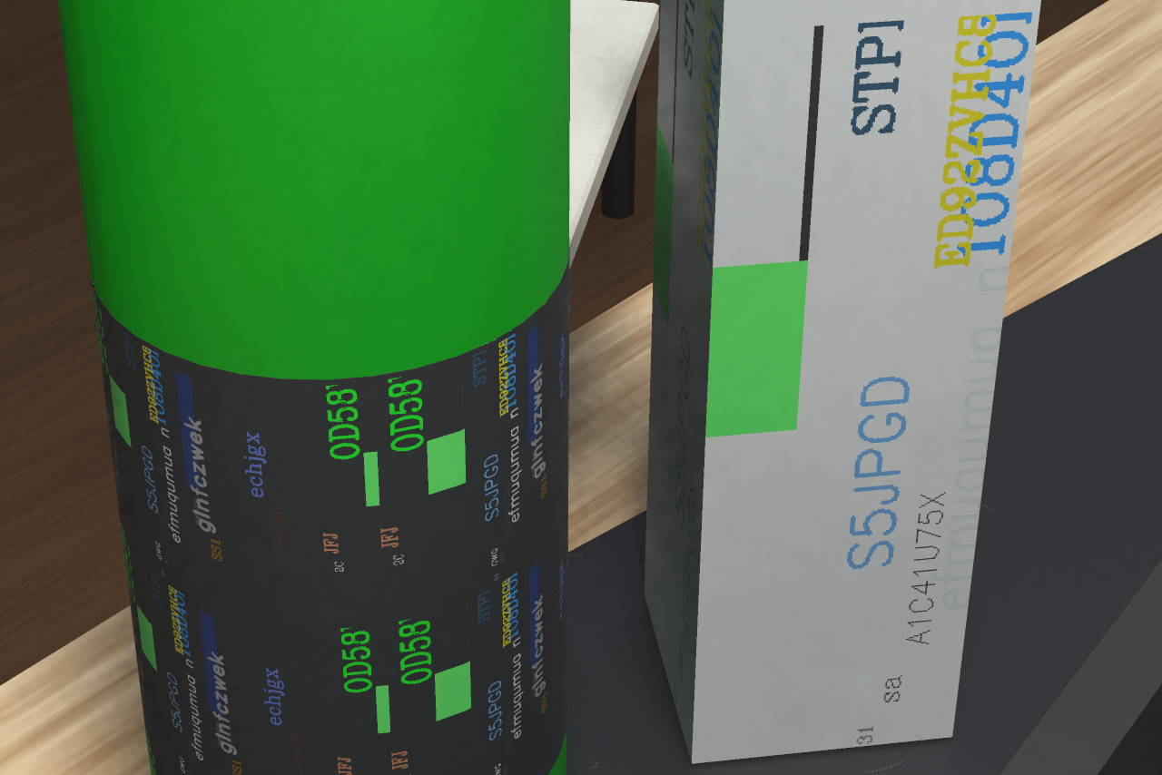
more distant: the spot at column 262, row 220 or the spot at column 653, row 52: The spot at column 653, row 52
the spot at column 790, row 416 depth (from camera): 52 cm
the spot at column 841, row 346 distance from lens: 52 cm
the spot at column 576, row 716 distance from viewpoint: 59 cm
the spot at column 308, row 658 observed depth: 46 cm
